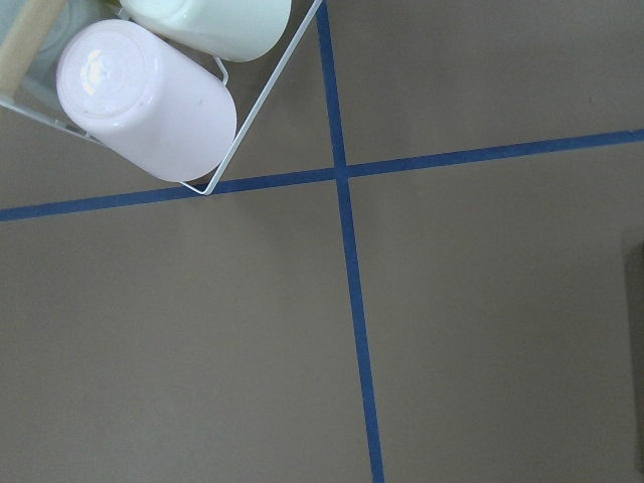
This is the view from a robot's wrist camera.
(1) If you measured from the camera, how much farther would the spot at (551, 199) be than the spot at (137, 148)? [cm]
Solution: Roughly 13.6 centimeters.
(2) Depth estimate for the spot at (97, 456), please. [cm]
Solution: Close to 40.0 centimeters.
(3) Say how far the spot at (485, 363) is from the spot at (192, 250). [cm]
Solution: 26.1 centimeters or so.
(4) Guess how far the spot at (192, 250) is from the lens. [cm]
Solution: Approximately 39.2 centimeters.
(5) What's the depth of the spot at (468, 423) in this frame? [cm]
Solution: Approximately 38.9 centimeters.
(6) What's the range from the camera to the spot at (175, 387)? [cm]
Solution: 39.6 centimeters.
